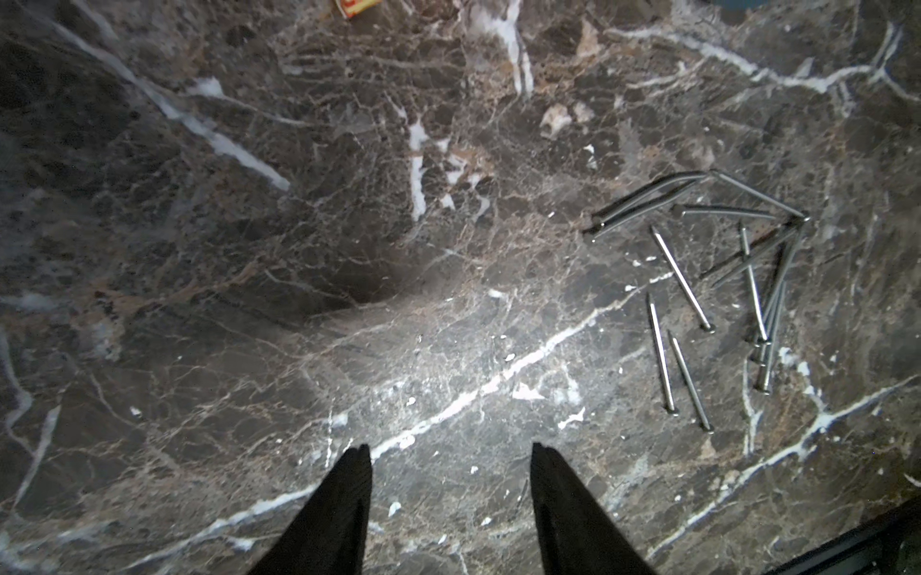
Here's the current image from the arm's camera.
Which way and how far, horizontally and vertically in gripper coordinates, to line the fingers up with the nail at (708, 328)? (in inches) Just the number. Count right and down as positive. [5.9, 0.9]
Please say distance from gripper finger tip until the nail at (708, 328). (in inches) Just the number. 7.1
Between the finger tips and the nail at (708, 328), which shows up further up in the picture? the nail at (708, 328)
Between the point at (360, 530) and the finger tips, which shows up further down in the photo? the point at (360, 530)
